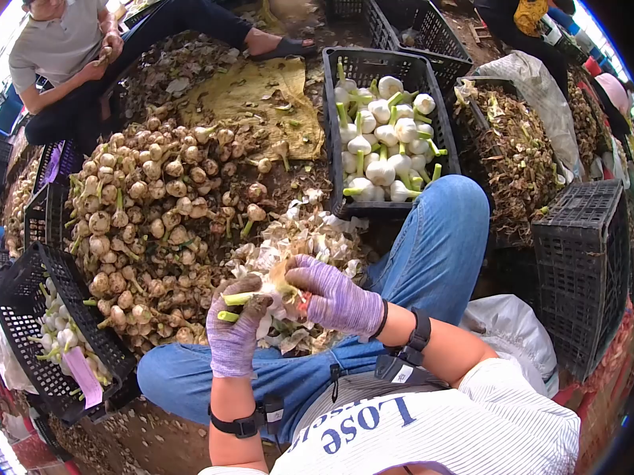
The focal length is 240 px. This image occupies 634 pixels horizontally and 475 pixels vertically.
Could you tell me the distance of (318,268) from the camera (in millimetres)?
275

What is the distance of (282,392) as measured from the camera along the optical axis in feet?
1.158

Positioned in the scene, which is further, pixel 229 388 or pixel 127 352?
pixel 127 352

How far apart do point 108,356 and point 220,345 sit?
1.551 feet

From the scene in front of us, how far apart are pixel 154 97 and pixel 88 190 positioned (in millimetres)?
596

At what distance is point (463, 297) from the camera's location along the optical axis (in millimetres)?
350

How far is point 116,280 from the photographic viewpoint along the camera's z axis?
494 mm

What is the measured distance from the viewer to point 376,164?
506 mm

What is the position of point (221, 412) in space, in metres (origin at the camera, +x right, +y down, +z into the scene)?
(-0.120, 0.231, 0.239)

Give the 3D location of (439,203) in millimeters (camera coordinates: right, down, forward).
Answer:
(200, -55, 357)

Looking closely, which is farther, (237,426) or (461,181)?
(461,181)

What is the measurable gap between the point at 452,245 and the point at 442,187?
9.7 centimetres

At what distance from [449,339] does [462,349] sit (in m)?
0.027

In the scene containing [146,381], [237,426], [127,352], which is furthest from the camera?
[127,352]

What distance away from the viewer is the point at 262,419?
0.275m

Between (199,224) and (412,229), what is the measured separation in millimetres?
581

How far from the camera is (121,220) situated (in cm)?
47.0

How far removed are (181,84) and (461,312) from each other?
119.6 centimetres

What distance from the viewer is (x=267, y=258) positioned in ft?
1.778

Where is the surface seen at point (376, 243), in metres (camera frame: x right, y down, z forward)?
(0.177, 0.017, 0.716)

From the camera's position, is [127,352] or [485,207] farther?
[127,352]

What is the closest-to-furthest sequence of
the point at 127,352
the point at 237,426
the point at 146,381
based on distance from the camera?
the point at 237,426, the point at 146,381, the point at 127,352

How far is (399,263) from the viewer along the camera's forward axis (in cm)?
41.6
